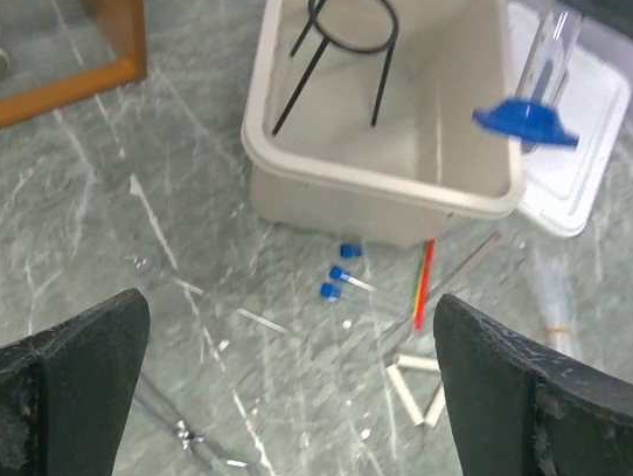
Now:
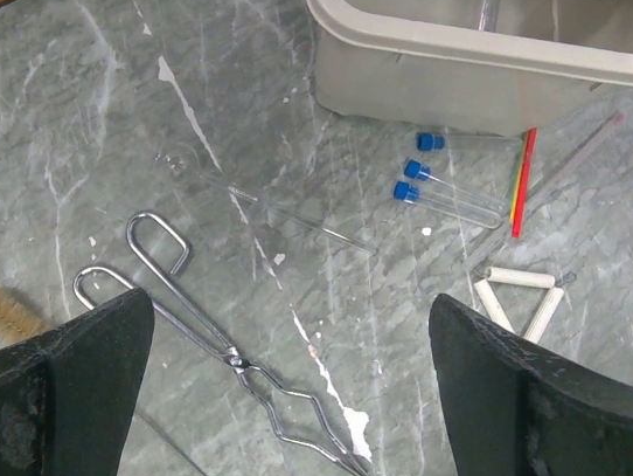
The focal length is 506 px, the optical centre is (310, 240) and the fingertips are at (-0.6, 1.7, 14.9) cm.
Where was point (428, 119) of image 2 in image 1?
[349, 231]
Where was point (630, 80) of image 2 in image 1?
[477, 212]
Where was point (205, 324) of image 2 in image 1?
[157, 401]
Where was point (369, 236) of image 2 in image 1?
[300, 327]
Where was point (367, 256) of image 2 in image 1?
[298, 344]
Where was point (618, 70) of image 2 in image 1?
[470, 205]
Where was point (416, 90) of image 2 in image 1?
[335, 212]
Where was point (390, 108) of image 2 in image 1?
[317, 221]
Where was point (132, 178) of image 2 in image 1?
[101, 273]
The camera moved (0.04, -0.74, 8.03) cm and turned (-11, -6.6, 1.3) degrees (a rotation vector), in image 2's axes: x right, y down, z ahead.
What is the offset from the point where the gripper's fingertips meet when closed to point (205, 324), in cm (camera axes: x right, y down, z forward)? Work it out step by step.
In image 1: (157, 401)
Lens distortion: small
Without the rotation = (157, 401) rotated by (11, 6.6, -1.3) degrees = (226, 299)
Shift in y = 299 - 324 = -25 px
Pixels from centre = 299 - 240 = 59 px
Depth = (focal length * move down - pixels from centre * move ahead) / shift = (506 * (-0.74) - 59 * 8.03) / (-25) = (-374.44 - 473.77) / (-25) = -848.21 / (-25) = 33.9 cm
Right of the camera = (x - centre x) * depth / focal length = (205 - 310) * 33.9 / 506 = -7.0 cm
Down from the camera = (y - centre y) * depth / focal length = (324 - 240) * 33.9 / 506 = 5.6 cm
From the fingertips = (right, down, depth) - fingertips = (-7.0, 5.6, 33.9) - (-0.6, 1.7, 14.9) = (-6.4, 3.9, 19.0) cm
Between the fingers? no
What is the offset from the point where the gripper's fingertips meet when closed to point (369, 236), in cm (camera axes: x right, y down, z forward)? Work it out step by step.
In image 1: (300, 327)
Lens distortion: small
Without the rotation = (300, 327) rotated by (11, 6.6, -1.3) degrees = (359, 229)
Shift in x = 359 - 369 = -10 px
Pixels from centre = 359 - 310 = 49 px
Depth = (focal length * move right - pixels from centre * move ahead) / shift = (506 * 0.04 - 49 * 8.03) / (-10) = (20.24 - 393.47) / (-10) = -373.23 / (-10) = 37.3 cm
Right of the camera = (x - centre x) * depth / focal length = (369 - 310) * 37.3 / 506 = 4.3 cm
Down from the camera = (y - centre y) * depth / focal length = (236 - 240) * 37.3 / 506 = -0.3 cm
From the fingertips = (right, down, depth) - fingertips = (4.3, -0.3, 37.3) - (-0.6, 1.7, 14.9) = (4.9, -2.0, 22.4) cm
Between the fingers? no
